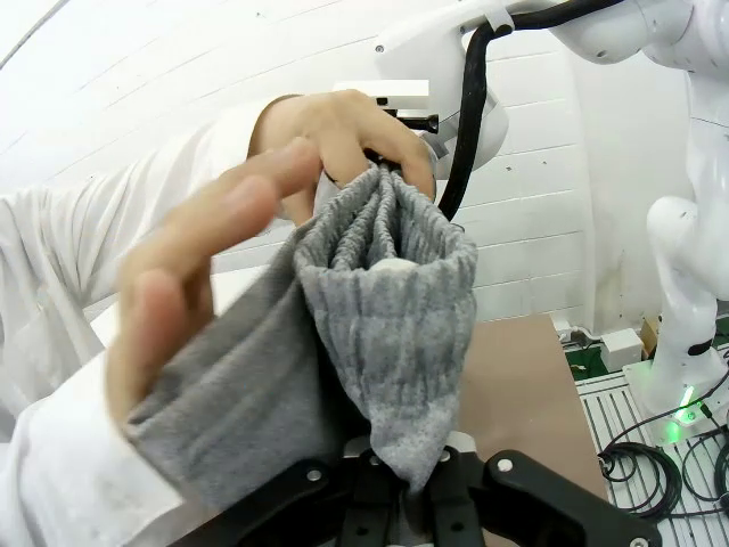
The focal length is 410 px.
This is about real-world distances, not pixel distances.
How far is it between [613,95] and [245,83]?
155.1cm

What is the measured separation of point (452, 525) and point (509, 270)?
5.961 feet

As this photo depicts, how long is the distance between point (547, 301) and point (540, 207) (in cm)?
45.4

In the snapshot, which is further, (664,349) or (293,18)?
(293,18)

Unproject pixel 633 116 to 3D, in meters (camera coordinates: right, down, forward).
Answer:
(1.106, -0.658, 1.336)

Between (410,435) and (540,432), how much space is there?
1.819 feet

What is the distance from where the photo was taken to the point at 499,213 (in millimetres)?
1678

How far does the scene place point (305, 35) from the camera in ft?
4.912

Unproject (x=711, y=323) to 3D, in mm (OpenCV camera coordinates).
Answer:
(580, 75, 507)

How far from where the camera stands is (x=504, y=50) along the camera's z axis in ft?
4.515

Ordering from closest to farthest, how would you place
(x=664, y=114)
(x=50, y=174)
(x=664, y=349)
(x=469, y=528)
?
(x=469, y=528) → (x=664, y=349) → (x=664, y=114) → (x=50, y=174)

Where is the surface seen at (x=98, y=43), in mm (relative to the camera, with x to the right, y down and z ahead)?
(-1370, -1211, 1565)

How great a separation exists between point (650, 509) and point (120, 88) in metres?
2.467

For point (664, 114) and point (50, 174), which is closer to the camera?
point (664, 114)

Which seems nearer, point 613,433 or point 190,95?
point 613,433

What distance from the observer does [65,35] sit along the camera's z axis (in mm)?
1543

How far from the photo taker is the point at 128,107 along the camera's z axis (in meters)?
1.720

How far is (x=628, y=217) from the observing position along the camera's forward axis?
1515 millimetres

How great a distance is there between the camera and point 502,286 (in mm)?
1821

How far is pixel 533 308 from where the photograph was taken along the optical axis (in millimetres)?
1827

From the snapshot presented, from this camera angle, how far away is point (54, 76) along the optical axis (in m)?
1.658

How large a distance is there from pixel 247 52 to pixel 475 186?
1139mm

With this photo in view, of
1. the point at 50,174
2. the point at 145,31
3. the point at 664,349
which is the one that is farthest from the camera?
the point at 50,174
